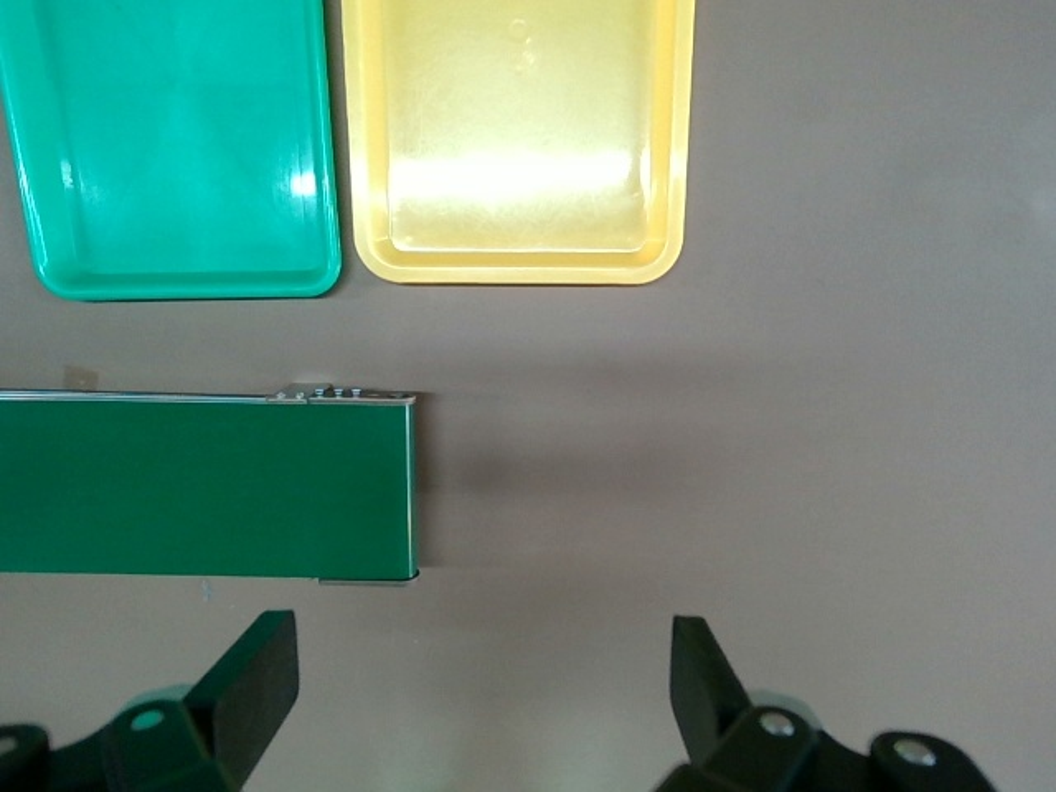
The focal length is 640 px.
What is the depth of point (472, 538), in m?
0.596
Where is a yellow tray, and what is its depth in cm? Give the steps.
Position in the image: (518, 127)
Edges: (350, 141), (687, 141)
Size in the image = 687 - 350 = 337 px
Physical size: about 26.3 cm
Distance = focal length * physical size / size in the image = 640 * 26.3 / 337 = 49.9 cm
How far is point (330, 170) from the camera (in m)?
0.515
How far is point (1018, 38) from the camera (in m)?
0.505
